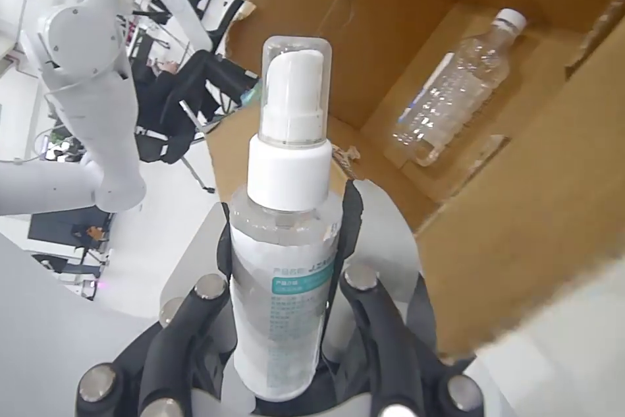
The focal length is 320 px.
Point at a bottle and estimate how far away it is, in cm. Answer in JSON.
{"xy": [286, 213], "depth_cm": 9.7}
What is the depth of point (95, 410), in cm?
6.4
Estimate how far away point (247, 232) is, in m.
0.10
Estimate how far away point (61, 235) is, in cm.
531.3
